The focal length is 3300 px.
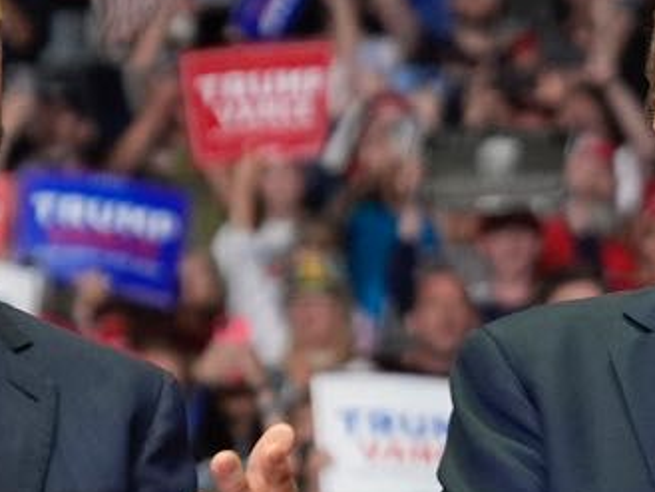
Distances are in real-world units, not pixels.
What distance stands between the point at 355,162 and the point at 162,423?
271 inches

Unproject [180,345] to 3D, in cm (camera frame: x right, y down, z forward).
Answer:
(-38, 26, 862)

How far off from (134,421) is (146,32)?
846 cm

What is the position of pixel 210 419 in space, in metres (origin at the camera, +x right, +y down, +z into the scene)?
(-0.29, 0.42, 8.08)

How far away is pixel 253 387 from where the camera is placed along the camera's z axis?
8.09 metres

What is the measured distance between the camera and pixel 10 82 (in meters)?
11.1

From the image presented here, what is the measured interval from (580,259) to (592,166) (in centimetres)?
59

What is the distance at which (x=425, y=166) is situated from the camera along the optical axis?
9.12 m

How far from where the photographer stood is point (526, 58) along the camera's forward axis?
10606mm

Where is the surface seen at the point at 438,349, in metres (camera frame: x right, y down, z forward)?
(0.27, 0.25, 7.98)

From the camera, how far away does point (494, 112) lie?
9.95 m

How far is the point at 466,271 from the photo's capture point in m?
8.77

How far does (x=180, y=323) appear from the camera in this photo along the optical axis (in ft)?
28.6

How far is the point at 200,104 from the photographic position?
9447mm

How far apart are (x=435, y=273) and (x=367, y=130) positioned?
1737mm

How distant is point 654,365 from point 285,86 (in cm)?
670

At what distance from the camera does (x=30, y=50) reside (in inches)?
459
